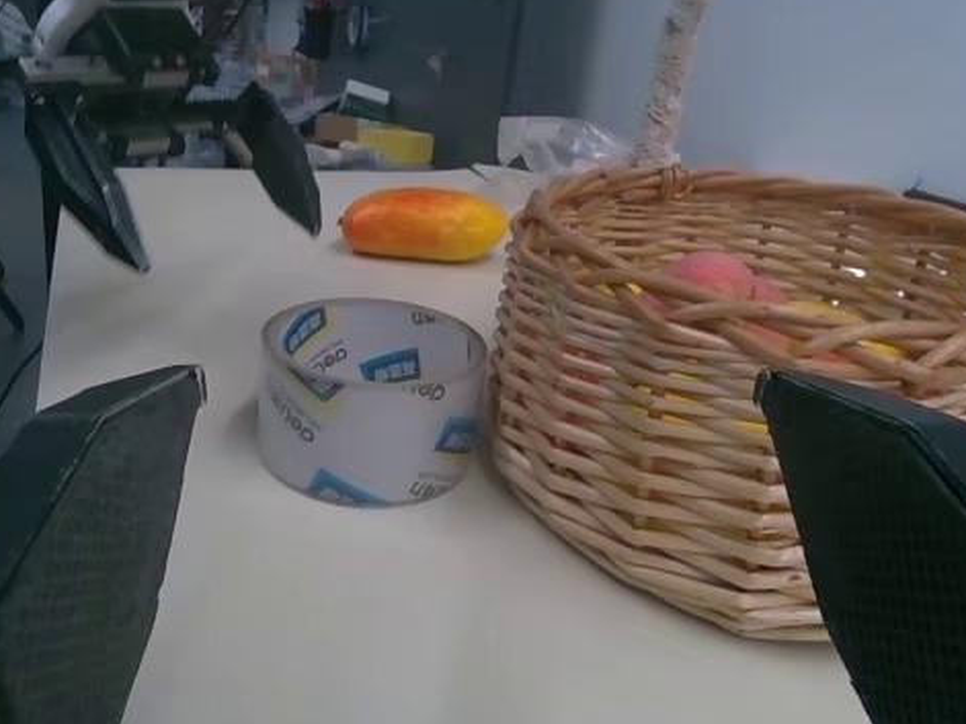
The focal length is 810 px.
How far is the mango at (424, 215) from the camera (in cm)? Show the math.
True span ≈ 4.9 cm
Opposite edges: (421, 260), (427, 188)
Apparent span = √((427 − 421)² + (260 − 188)²) = 72 px
Distance from the camera = focal length × true span / apparent span = 810 × 4.9 / 72 = 55.1 cm
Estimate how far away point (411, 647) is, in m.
0.240
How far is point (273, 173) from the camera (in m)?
0.356
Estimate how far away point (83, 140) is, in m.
0.294
